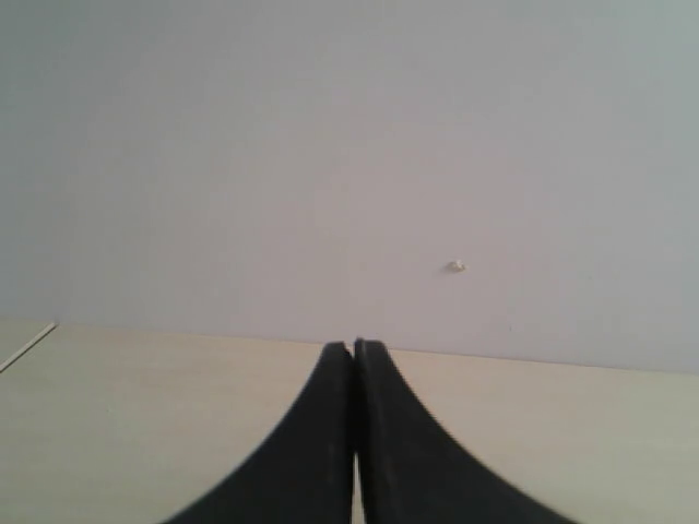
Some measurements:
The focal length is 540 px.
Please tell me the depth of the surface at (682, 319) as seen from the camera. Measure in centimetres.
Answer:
I'd say 68.4 cm.
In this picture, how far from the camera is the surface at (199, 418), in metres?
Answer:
0.563 m or so.
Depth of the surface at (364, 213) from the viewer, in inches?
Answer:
The depth is 25.8 in.
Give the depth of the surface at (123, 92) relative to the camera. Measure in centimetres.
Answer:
61.7 cm or so.
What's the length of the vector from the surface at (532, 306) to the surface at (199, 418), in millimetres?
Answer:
Best guess: 423 mm.
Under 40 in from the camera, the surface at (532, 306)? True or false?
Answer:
True.
